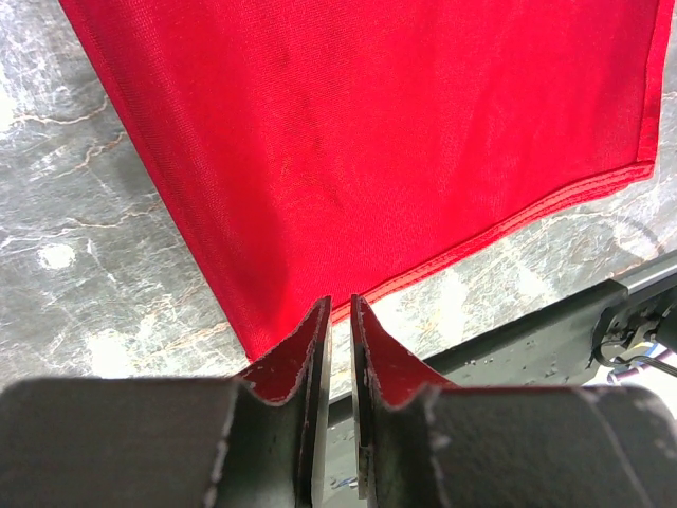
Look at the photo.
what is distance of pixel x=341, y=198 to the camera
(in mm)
162 millimeters

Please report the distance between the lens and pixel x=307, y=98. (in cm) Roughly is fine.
14 centimeters

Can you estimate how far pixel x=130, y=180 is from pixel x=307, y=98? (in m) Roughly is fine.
0.06 meters

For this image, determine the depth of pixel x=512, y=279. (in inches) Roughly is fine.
10 inches

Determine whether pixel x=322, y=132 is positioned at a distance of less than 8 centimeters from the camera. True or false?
false

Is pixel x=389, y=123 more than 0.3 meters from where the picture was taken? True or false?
false

